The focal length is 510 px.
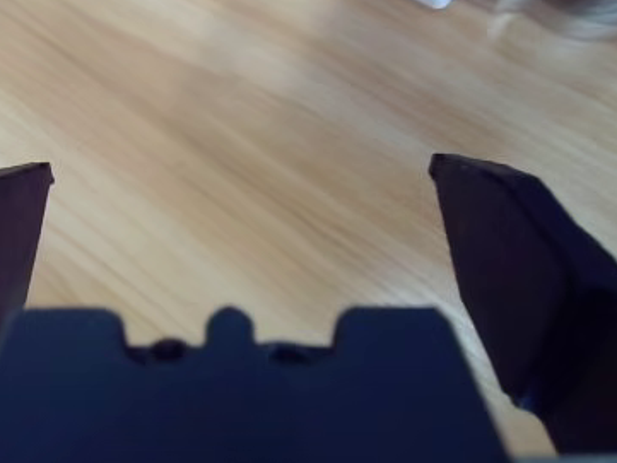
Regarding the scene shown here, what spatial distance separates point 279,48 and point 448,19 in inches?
2.49

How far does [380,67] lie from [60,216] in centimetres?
17.0

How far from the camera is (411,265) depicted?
206mm

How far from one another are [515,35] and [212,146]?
0.397 ft

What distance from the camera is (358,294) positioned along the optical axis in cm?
21.4

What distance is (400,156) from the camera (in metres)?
0.199

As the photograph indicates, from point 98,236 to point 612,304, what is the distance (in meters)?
0.218

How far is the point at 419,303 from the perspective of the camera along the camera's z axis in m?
0.209

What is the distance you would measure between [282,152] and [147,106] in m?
0.068

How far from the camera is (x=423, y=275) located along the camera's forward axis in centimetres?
20.6

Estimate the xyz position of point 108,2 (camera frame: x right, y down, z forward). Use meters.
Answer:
(-0.091, -0.105, 0.216)

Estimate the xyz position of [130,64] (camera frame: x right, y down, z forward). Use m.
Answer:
(-0.081, -0.077, 0.219)

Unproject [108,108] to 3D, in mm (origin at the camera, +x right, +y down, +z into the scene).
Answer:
(-94, -58, 226)

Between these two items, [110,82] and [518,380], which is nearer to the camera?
[518,380]

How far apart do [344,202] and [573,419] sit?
130 mm

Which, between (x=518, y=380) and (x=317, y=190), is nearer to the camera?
(x=518, y=380)

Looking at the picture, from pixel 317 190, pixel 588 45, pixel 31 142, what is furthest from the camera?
pixel 31 142

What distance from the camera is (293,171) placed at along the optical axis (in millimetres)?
210

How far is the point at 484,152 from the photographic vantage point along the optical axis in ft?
0.631

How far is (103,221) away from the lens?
0.238 m

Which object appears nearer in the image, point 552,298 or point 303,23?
point 552,298

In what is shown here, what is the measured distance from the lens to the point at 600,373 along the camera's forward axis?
0.081m

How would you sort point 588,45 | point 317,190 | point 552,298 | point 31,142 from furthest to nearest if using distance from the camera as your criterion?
1. point 31,142
2. point 317,190
3. point 588,45
4. point 552,298
